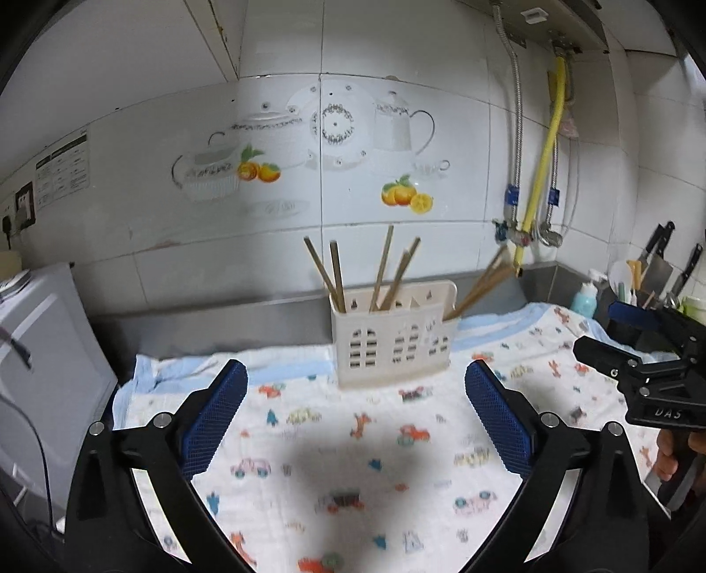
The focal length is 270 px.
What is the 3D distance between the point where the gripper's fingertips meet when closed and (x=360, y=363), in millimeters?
261

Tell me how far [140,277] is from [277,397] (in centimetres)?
31.0

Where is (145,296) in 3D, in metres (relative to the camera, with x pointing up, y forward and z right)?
(-0.020, 0.375, -0.371)

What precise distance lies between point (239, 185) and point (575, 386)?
2.186ft

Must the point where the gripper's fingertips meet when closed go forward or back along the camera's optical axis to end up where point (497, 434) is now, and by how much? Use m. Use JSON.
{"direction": "back", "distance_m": 0.054}

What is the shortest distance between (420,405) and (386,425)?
6.5 centimetres

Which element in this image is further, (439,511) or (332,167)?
(332,167)

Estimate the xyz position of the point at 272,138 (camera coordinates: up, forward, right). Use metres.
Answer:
(0.216, 0.344, -0.123)

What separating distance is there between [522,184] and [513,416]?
0.596 meters

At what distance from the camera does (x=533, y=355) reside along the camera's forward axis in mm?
447

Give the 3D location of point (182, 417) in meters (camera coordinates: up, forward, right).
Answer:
(-0.043, 0.068, -0.057)

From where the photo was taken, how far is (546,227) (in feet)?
1.699

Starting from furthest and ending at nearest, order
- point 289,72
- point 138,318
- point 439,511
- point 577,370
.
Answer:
point 577,370
point 138,318
point 289,72
point 439,511

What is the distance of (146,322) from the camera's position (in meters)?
0.366

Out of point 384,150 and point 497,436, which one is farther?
point 384,150

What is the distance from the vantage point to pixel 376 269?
0.484 meters

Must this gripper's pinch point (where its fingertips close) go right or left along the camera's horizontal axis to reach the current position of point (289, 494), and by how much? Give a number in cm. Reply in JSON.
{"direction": "left", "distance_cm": 7.6}

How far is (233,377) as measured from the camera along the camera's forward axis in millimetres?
97

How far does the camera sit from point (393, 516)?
0.701 feet

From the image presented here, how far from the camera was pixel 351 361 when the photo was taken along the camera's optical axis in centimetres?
37.6

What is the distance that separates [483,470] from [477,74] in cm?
65.7

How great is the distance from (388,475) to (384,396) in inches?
5.38

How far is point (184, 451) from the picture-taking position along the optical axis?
5.7 cm

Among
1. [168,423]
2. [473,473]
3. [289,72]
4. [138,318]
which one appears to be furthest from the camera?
[138,318]

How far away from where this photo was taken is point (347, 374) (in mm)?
388

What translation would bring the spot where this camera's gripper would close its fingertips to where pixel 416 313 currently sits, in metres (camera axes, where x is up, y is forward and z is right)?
(-0.003, 0.225, 0.081)

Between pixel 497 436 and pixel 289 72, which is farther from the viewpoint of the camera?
pixel 289 72
